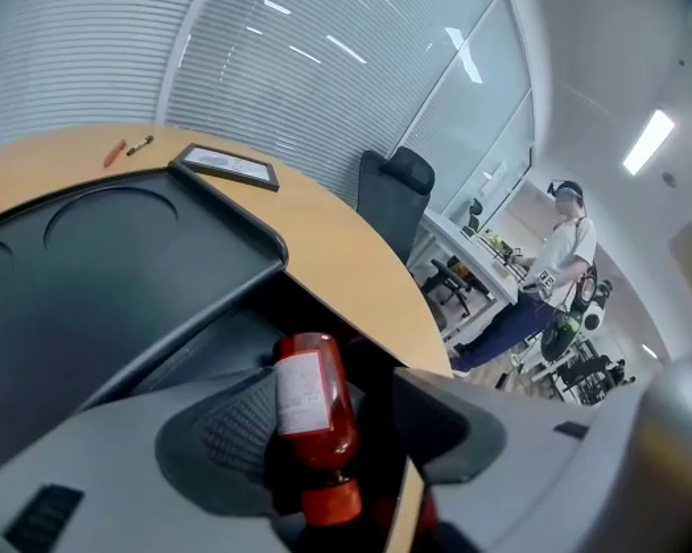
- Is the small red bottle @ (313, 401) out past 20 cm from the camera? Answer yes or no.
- no
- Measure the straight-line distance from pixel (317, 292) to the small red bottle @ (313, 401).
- ~13.7 cm
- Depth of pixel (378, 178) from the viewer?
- ~94.3 cm
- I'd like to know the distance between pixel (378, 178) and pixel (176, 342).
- ~105.0 cm
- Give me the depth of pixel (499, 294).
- ~91.8 cm
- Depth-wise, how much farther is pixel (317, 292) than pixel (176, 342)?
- ~15.9 cm
